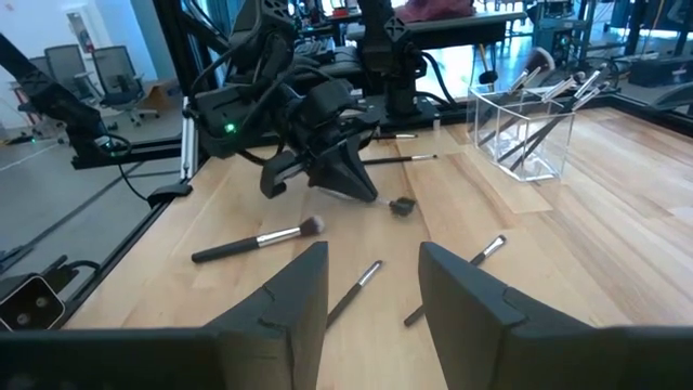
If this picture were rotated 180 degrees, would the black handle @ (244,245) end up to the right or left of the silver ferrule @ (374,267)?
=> Right
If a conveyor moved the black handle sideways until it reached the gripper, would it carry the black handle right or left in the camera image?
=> Right
